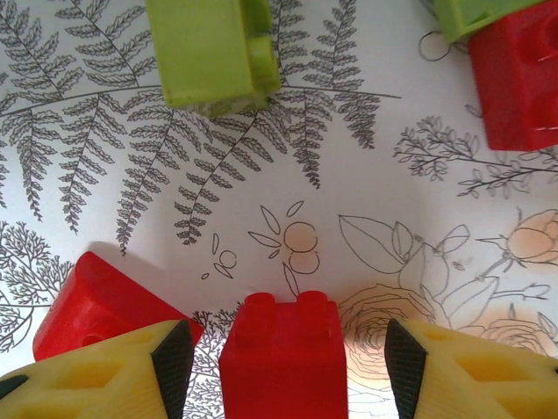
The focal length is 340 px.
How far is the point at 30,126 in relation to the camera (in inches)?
4.25

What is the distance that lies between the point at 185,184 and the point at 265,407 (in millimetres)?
67

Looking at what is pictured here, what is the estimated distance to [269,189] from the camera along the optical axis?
0.105 meters

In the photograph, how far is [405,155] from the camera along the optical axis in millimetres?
100

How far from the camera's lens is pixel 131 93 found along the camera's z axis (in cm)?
10.3

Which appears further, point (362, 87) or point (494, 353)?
point (362, 87)

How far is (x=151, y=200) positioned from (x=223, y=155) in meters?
0.028

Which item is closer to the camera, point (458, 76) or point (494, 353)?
point (494, 353)

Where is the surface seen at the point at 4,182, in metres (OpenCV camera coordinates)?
(-0.090, -0.009, 0.112)

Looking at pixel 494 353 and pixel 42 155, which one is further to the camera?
pixel 42 155

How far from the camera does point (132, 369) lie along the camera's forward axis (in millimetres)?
65

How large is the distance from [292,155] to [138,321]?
6.7 cm

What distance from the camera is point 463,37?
0.090 meters

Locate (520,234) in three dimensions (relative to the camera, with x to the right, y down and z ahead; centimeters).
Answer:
(7.3, 0.8, 10.2)

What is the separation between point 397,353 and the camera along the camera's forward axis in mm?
85

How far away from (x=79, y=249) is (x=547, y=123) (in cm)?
13.8

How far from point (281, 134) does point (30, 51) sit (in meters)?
0.080

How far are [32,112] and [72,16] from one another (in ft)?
0.105

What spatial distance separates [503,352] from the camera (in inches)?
2.68

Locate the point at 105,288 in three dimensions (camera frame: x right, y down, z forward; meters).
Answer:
(-0.053, 0.024, 0.104)

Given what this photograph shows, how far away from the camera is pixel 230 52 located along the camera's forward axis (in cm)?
6.9
